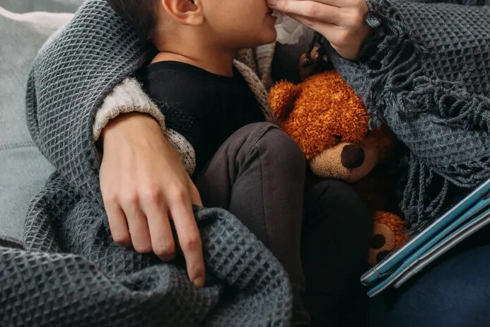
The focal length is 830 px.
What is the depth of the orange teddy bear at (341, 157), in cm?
117.6
